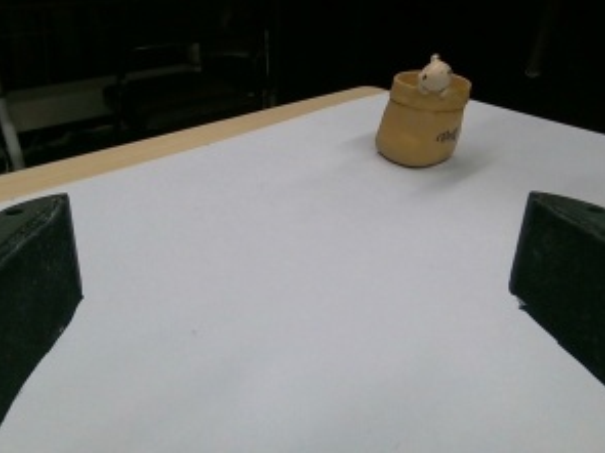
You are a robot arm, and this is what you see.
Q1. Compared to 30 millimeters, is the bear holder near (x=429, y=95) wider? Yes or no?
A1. yes

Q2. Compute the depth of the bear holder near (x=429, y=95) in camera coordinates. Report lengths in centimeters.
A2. ~40.6 centimeters

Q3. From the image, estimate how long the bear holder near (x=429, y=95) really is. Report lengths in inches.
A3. ~3.9 inches

